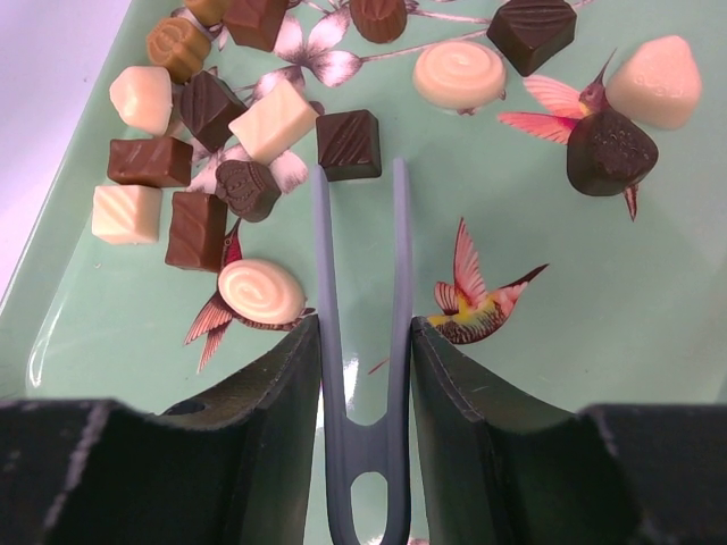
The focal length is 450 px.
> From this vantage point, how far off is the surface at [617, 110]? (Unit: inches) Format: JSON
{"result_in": 7.0}
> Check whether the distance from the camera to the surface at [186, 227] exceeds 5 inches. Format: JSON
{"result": true}
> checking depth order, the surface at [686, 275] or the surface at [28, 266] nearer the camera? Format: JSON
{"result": "surface at [686, 275]"}
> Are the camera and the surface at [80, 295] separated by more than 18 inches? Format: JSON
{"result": false}
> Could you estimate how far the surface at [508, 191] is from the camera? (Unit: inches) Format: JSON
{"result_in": 7.3}
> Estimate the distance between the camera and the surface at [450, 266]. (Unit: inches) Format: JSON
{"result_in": 7.3}
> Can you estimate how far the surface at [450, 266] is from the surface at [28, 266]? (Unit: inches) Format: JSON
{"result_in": 7.8}
